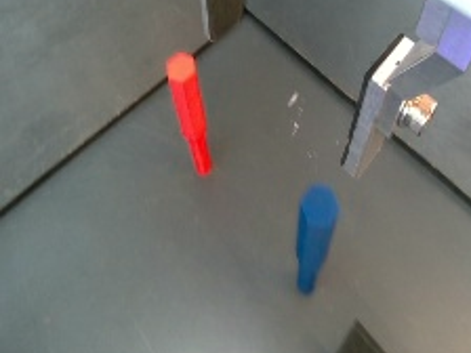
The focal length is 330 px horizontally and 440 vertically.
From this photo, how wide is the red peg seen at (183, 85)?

2.0 centimeters.

